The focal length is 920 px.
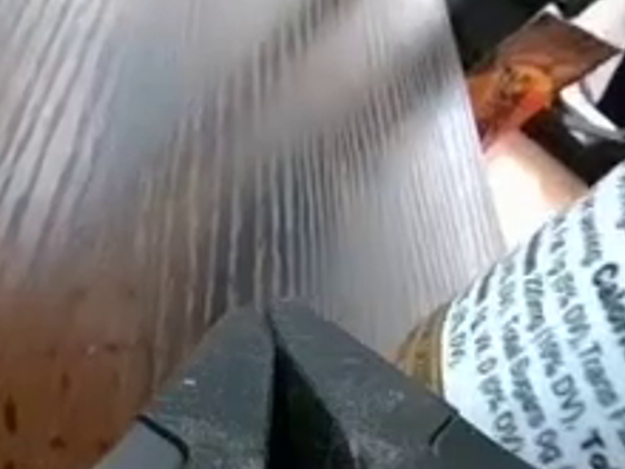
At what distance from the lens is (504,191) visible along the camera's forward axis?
63.5 cm

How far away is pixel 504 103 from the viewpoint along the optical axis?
523 mm

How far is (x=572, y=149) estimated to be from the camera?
29.65 inches

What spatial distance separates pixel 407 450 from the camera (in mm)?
71

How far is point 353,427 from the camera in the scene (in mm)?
75

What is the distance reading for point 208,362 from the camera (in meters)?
0.086
